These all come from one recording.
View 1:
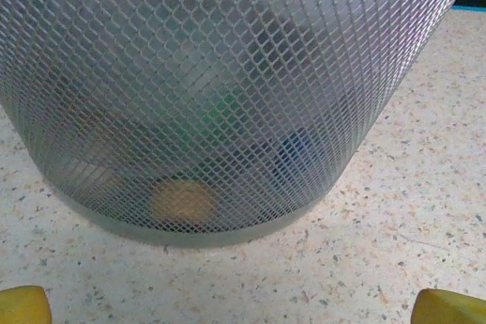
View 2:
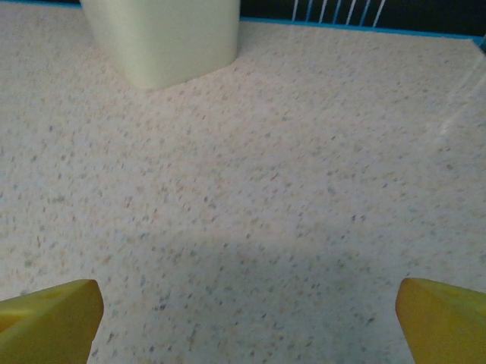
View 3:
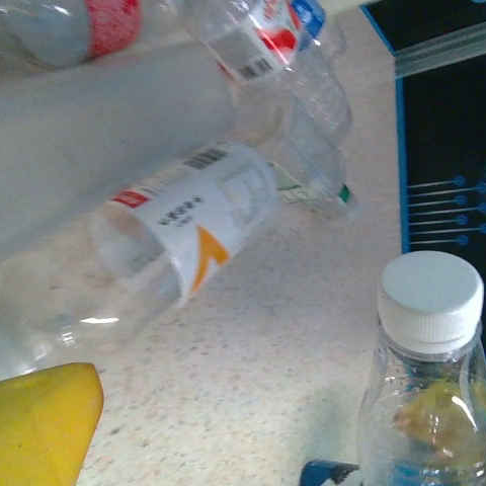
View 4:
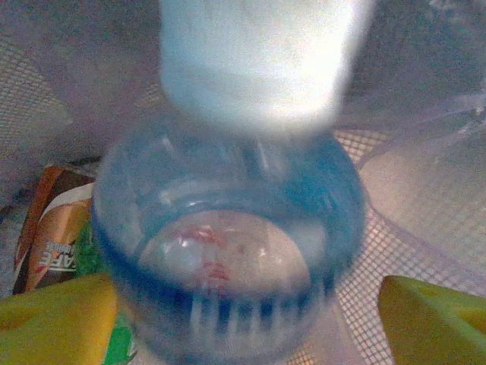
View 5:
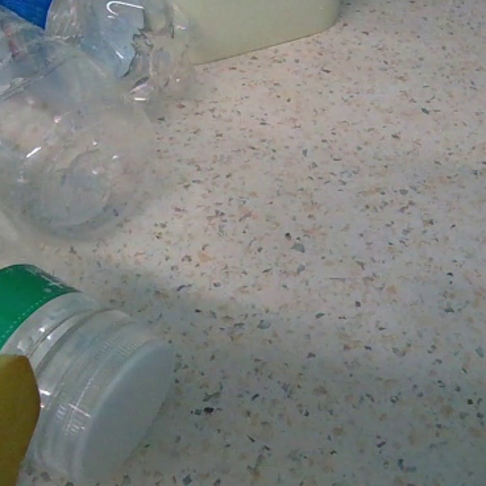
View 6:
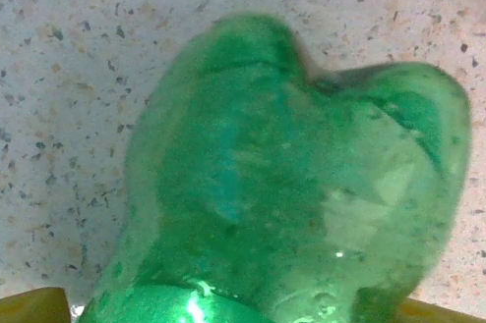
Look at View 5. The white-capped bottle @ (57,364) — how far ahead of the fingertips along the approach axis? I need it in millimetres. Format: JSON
{"estimate_mm": 22}
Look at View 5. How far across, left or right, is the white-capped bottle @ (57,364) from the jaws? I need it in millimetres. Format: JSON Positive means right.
{"right_mm": -55}
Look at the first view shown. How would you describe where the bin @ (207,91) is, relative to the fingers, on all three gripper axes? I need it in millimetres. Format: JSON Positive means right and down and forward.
{"right_mm": -7, "down_mm": -47, "forward_mm": 35}
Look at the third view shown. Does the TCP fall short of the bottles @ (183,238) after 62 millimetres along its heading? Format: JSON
{"estimate": true}
